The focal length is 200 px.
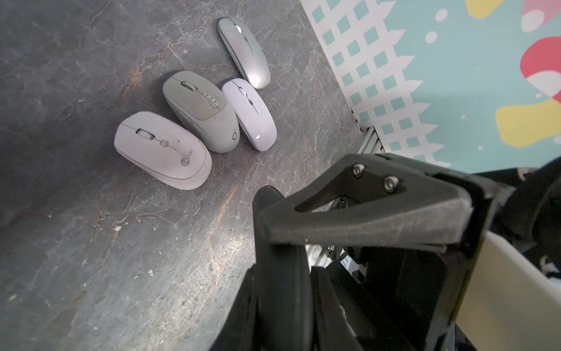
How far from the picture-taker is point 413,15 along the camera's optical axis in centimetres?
42.2

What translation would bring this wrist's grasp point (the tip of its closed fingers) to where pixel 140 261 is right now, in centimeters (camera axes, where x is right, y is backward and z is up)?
(-14.8, -10.8, -3.9)

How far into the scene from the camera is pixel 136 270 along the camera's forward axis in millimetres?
200

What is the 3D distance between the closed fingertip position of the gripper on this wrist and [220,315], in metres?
0.20

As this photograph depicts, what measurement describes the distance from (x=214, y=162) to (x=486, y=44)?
553 millimetres

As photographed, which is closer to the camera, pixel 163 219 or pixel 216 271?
pixel 163 219

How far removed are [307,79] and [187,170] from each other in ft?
1.09

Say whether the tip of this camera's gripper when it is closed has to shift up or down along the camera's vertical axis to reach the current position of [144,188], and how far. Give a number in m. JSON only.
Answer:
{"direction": "up", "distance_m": 0.032}

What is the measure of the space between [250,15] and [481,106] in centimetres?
52.5

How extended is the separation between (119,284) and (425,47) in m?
0.65

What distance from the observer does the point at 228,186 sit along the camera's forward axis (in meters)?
0.28

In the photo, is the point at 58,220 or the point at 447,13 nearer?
the point at 58,220

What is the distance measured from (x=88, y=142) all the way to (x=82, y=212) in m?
0.06

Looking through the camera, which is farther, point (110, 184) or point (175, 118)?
point (175, 118)

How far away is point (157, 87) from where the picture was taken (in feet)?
0.79

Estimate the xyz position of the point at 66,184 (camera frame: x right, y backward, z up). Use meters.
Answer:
(-0.198, -0.179, -0.012)

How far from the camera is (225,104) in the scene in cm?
25.8

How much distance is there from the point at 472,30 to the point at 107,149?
0.63m

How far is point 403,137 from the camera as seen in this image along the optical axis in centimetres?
57.6

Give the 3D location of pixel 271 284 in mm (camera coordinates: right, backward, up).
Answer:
(-4, -70, -38)

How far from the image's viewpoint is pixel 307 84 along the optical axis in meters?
0.43

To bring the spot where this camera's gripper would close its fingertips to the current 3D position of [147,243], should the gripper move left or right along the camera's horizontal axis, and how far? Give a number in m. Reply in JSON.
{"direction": "left", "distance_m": 0.145}

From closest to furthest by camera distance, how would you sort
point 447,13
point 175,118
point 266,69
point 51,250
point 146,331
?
point 51,250 → point 146,331 → point 175,118 → point 266,69 → point 447,13

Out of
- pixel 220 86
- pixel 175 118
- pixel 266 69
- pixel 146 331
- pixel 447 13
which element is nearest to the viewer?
pixel 146 331

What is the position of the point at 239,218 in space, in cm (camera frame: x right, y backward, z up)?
(-6.2, -28.1, -6.5)

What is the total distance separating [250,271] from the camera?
0.09m

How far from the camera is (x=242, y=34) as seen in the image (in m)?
0.31
